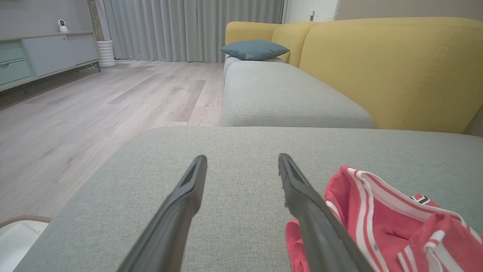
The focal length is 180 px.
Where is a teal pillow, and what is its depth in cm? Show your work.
Location: (254, 49)
Opposite edges: (220, 50), (289, 50)
Apparent span = 289 − 220 = 69 px
Physical span ≈ 65.4 cm
Distance from the camera = focal length × physical span ÷ apparent span = 180 × 65.4 ÷ 69 = 170.6 cm
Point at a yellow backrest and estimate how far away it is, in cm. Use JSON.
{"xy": [396, 68], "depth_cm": 63.0}
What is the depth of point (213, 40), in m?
3.326
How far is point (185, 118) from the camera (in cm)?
133.9
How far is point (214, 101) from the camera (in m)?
1.683
